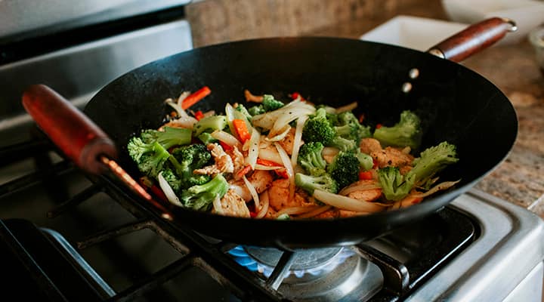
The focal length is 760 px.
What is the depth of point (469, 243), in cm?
55.1
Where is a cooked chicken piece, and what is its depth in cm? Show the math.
Pixel: (386, 155)
Edges: (360, 143), (410, 165)
Apparent size = sqrt((410 - 360)^2 + (165 - 143)^2) = 55 px
Physical size: about 4.2 cm
Depth = focal length * physical size / apparent size = 760 * 4.2 / 55 = 58.0 cm
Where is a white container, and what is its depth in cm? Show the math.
Pixel: (413, 32)
Edges: (360, 37), (468, 26)
Apparent size = sqrt((468 - 360)^2 + (37 - 26)^2) = 109 px
Physical size: about 12.5 cm
Depth = focal length * physical size / apparent size = 760 * 12.5 / 109 = 87.2 cm
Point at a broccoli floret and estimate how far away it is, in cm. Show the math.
Pixel: (168, 137)
Edges: (140, 136), (190, 137)
Apparent size = sqrt((190 - 140)^2 + (137 - 136)^2) = 50 px
Physical size: about 3.8 cm
Depth = focal length * physical size / apparent size = 760 * 3.8 / 50 = 57.8 cm
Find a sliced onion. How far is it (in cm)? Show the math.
Pixel: (346, 202)
Edges: (313, 195), (381, 210)
Apparent size = sqrt((381 - 313)^2 + (210 - 195)^2) = 70 px
Physical size: about 4.9 cm
Depth = focal length * physical size / apparent size = 760 * 4.9 / 70 = 53.2 cm
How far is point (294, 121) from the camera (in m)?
0.596
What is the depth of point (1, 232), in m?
0.553
